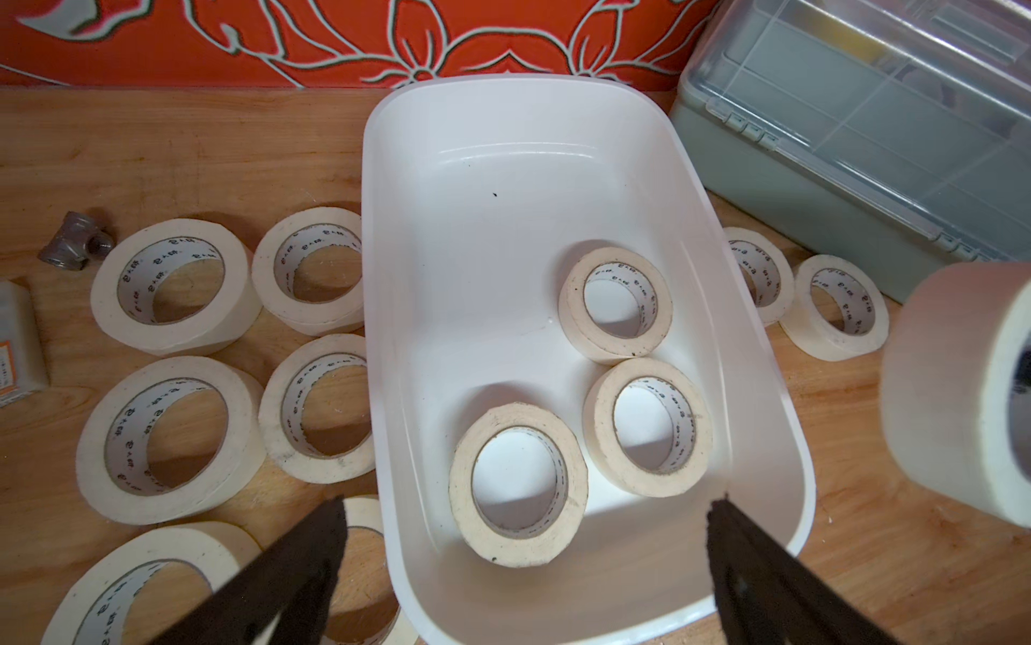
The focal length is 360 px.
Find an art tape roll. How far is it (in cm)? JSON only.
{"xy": [177, 243], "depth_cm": 33.3}
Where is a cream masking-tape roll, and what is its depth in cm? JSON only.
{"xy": [313, 229], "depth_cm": 35.6}
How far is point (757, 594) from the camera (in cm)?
7.2
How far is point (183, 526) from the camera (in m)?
0.26
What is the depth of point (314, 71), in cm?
45.5
